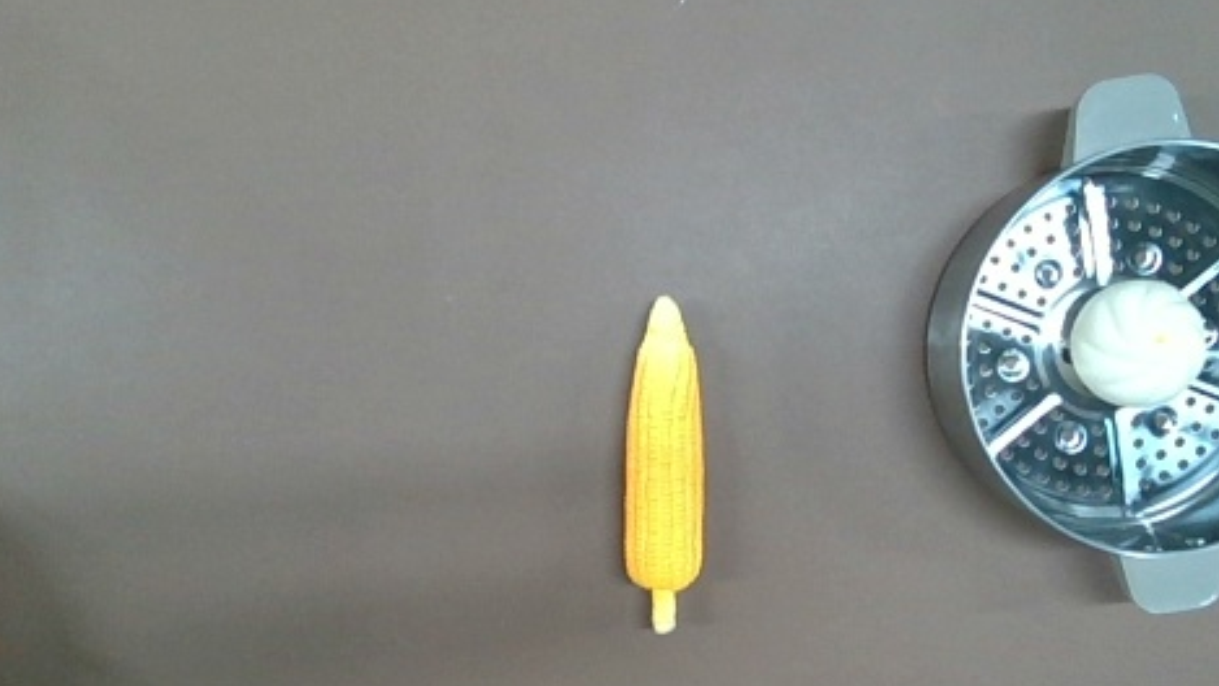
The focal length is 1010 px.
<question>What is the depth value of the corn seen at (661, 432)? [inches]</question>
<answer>Approx. 24.2 inches.</answer>
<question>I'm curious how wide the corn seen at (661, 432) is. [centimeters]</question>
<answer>Approx. 4.6 centimeters.</answer>
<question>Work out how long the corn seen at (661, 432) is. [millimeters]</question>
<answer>Approx. 214 millimeters.</answer>
